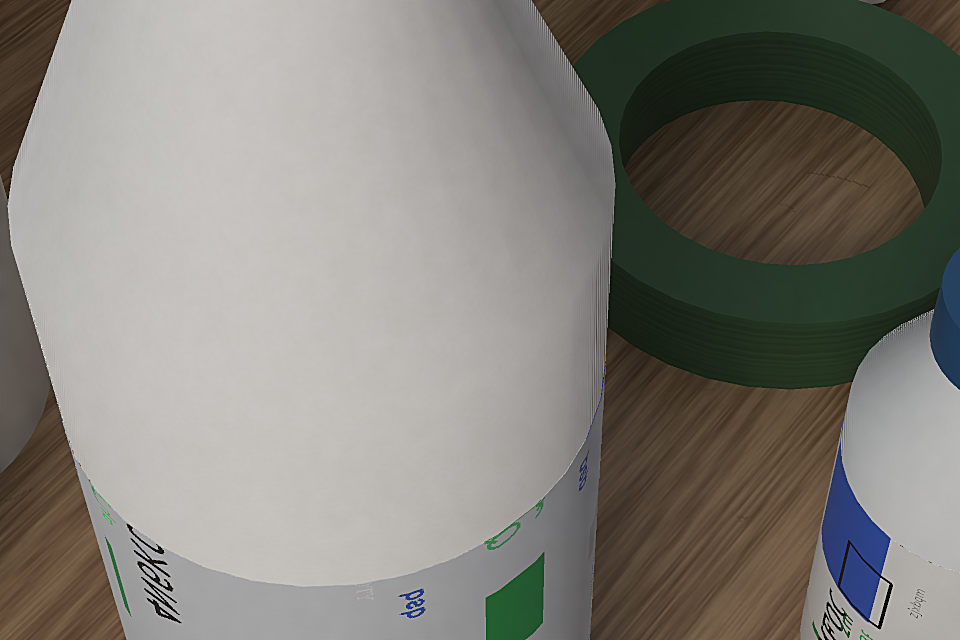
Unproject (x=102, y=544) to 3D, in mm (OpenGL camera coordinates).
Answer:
(-53, -32, -288)

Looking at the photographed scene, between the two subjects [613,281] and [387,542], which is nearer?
[387,542]

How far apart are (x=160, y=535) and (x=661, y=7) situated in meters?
0.284

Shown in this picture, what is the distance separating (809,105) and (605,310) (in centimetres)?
27.3

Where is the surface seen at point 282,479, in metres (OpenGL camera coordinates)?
(-0.023, -0.019, -0.241)

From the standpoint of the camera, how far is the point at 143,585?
10.97 inches

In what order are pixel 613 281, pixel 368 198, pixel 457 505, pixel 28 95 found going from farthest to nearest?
pixel 28 95 → pixel 613 281 → pixel 457 505 → pixel 368 198

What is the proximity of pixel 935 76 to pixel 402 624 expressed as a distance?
0.897 feet

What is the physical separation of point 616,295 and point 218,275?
24.9 cm

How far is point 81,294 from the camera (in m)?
0.235

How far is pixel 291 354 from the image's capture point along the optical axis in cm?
22.8

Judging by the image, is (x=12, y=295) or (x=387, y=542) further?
(x=12, y=295)

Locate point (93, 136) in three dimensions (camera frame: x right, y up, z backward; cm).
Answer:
(-4.3, 2.0, -22.6)

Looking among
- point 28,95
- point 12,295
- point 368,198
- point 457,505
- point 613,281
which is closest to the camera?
point 368,198

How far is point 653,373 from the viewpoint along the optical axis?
1.538 ft

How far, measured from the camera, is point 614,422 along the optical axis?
1.510ft

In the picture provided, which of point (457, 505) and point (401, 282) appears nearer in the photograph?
point (401, 282)

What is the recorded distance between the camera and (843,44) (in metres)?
0.502

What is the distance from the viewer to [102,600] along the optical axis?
433 millimetres

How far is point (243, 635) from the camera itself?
10.75 inches

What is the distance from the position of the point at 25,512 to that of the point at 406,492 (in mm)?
221

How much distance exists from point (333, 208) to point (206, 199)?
1.4cm

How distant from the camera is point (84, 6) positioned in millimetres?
225
